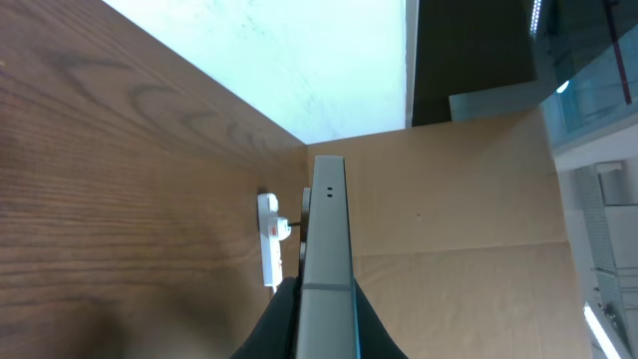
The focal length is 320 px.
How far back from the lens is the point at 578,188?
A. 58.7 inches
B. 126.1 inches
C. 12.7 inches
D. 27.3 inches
B.
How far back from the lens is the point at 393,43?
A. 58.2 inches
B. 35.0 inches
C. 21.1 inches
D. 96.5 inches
C.
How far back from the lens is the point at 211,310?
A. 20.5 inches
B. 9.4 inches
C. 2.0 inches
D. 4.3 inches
A.
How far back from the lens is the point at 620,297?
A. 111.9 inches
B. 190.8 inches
A.
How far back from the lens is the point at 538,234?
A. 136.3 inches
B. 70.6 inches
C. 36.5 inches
C.
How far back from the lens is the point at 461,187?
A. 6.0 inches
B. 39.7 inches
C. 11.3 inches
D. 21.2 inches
B.
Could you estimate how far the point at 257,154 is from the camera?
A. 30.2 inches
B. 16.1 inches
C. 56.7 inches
A.
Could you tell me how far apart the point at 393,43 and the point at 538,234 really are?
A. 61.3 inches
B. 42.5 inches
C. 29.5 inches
C.
